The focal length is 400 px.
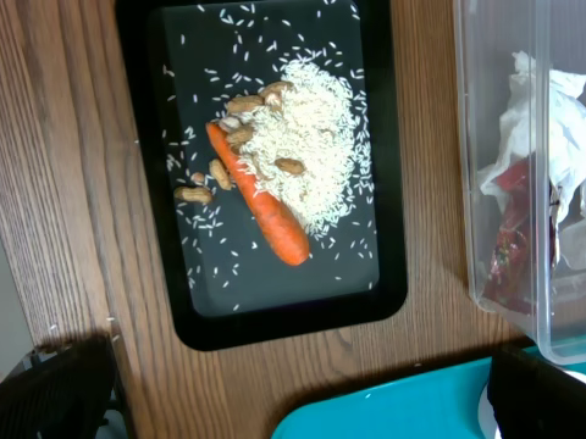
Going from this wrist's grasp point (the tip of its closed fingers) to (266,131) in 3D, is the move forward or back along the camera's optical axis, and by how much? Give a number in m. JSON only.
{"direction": "forward", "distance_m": 0.205}

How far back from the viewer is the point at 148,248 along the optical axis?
0.32 meters

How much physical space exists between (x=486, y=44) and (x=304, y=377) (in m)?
0.33

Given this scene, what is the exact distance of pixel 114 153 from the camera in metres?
0.30

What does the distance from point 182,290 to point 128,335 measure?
0.06 metres

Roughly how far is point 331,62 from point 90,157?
7.85 inches

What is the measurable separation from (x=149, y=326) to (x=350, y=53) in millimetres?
278

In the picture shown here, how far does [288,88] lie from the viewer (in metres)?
0.31

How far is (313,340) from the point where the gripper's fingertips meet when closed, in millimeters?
275

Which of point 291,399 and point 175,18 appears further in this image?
point 291,399

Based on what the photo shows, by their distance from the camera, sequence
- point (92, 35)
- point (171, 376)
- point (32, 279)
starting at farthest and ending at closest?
point (171, 376), point (32, 279), point (92, 35)

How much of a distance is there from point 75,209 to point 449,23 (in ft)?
1.10

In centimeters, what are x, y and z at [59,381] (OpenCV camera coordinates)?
(-4.4, 3.1, 7.5)

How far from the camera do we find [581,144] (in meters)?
0.32

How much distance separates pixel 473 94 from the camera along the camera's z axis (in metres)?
0.33

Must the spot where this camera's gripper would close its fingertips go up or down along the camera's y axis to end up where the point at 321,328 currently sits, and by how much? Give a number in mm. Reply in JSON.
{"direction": "down", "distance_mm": 62}

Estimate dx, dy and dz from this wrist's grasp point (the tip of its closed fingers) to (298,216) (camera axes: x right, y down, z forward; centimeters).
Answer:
(0.3, -3.6, 22.9)

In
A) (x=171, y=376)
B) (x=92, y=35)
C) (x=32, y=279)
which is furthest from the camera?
(x=171, y=376)

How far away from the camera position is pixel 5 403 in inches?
2.50

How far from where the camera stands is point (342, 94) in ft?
1.04

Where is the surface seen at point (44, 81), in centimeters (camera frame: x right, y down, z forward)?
(-18.0, -10.0, 28.9)

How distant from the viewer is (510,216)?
1.041 ft

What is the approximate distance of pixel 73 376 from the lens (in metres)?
0.08

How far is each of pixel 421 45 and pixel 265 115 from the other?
0.14 metres

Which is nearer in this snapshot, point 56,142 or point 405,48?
point 56,142

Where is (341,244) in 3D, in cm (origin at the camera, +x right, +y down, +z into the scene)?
(4.2, 2.2, 34.2)
